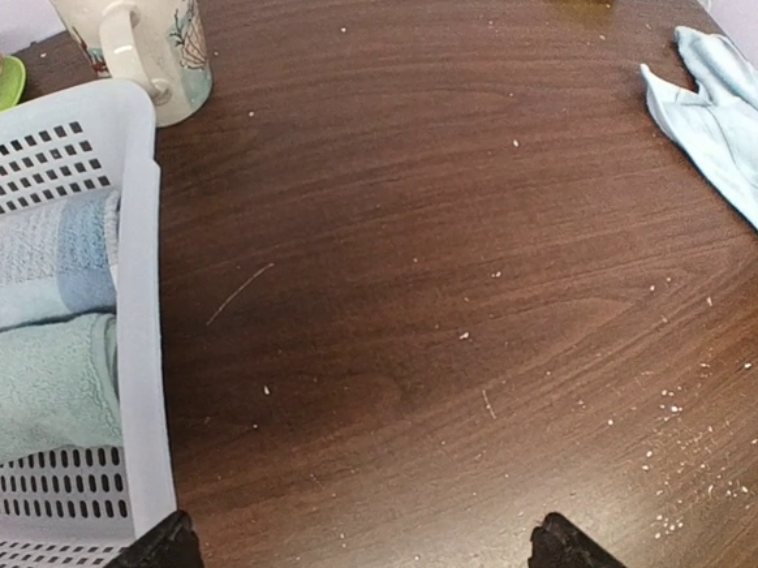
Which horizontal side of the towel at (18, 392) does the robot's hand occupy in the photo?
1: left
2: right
2
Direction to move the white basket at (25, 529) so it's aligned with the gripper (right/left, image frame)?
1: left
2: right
2
